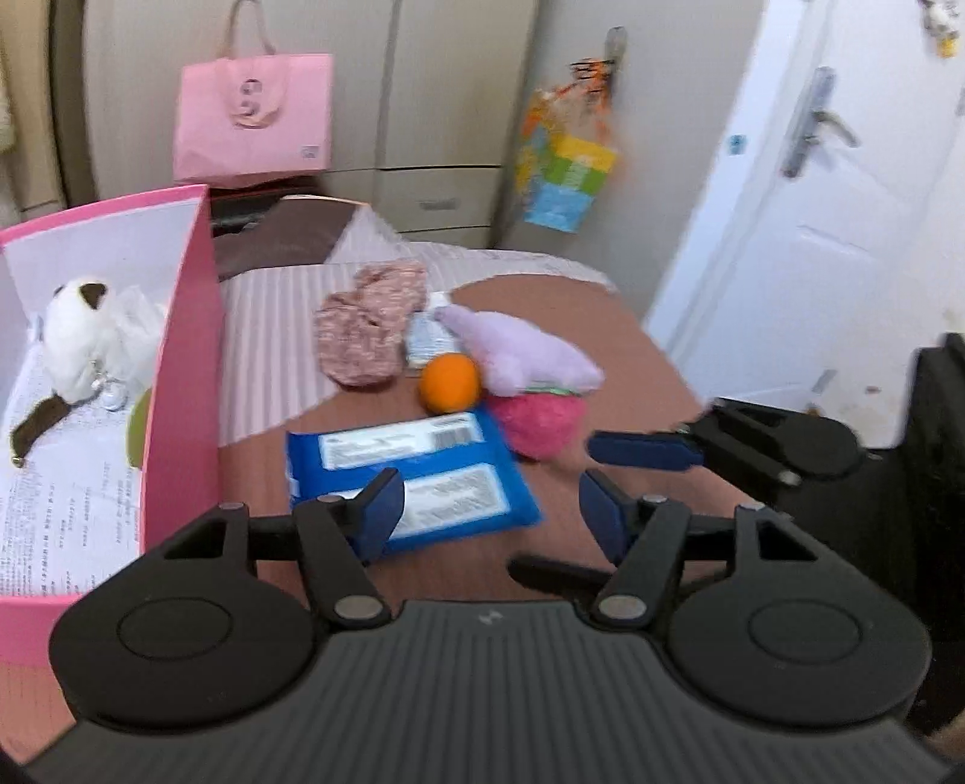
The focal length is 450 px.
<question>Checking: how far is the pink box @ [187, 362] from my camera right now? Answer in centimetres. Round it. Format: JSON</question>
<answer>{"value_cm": 19}</answer>
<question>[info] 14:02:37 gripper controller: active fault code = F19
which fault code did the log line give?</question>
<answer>the log line gave fault code F19.</answer>
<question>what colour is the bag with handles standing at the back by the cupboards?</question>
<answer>the bag at the back is pink.</answer>
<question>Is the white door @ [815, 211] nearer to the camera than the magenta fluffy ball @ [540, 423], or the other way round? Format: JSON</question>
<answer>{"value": "magenta fluffy ball"}</answer>
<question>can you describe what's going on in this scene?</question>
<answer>a black gripper is reaching over a table that has a few soft items and a flat packet on it, with an open box holding a plush toy on the left. behind the table there are pale cupboards with a bag in front of them, and a white door is on the right.</answer>
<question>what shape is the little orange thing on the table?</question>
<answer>it's round, like a ball.</answer>
